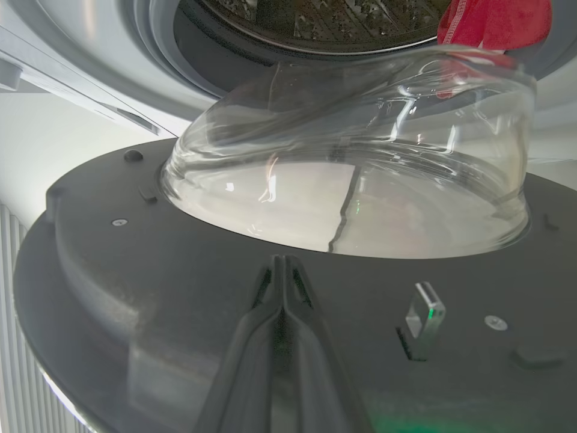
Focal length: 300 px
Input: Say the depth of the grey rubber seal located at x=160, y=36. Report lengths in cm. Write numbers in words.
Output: Eighteen centimetres
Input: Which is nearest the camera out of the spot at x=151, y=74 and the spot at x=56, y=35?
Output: The spot at x=56, y=35
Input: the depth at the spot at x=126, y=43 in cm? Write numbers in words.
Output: Nineteen centimetres
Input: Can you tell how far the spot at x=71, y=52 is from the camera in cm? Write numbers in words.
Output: Nineteen centimetres
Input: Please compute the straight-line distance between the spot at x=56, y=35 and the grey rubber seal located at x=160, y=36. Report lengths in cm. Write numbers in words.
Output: Six centimetres
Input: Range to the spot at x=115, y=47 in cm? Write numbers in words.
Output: Nineteen centimetres
